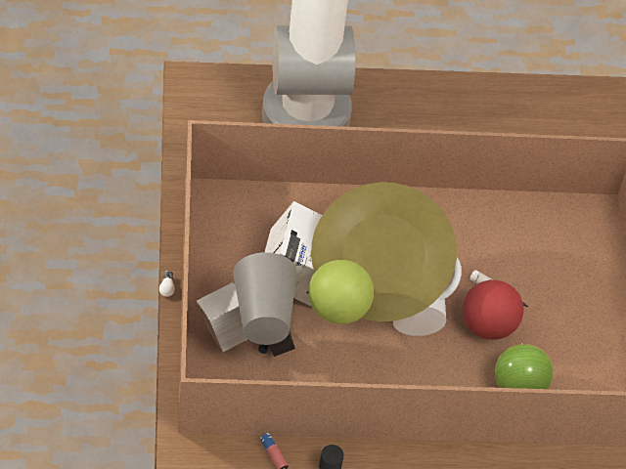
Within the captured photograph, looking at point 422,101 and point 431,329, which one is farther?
point 422,101

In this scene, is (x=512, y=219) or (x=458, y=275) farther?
(x=512, y=219)

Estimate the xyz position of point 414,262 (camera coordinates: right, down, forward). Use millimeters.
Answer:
(128, 35, 2415)

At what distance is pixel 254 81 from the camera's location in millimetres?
2693

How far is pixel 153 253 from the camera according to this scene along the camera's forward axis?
3357 millimetres

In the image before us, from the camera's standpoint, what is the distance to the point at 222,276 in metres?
2.49

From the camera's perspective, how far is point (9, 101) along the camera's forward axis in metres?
3.53

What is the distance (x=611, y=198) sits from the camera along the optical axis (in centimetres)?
262.0

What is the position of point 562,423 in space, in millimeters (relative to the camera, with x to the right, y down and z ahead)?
(308, 233, 2346)

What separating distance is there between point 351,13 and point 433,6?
16.6cm

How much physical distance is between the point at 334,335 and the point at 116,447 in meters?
0.79

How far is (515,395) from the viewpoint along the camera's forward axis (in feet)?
7.51

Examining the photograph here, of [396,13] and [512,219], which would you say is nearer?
[512,219]

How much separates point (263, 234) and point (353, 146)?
0.17 m

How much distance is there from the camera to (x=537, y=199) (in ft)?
8.56

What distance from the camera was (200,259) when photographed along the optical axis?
2.50 metres

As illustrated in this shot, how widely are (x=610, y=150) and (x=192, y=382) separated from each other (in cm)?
67.8
